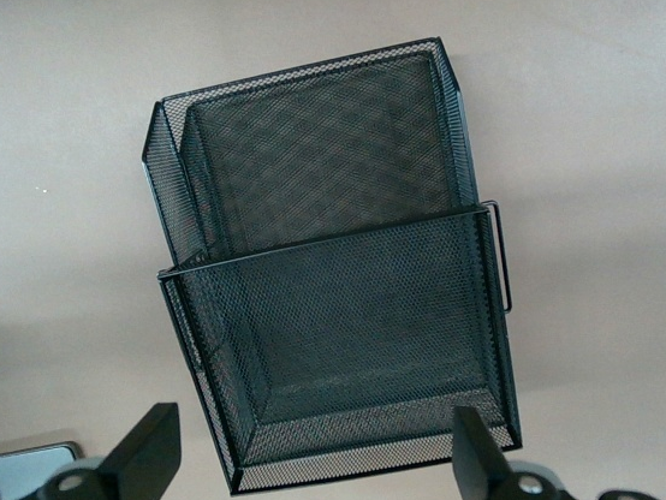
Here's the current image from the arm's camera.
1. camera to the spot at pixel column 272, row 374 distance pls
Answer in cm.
About 52.3cm from the camera.
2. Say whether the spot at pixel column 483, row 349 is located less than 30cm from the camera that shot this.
no
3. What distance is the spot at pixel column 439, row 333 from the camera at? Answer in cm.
49.6cm or so.
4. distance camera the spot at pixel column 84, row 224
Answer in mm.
It's about 506mm away.
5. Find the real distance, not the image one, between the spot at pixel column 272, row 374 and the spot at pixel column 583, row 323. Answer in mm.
The distance is about 347mm.
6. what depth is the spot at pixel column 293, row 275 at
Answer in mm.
497mm, roughly.
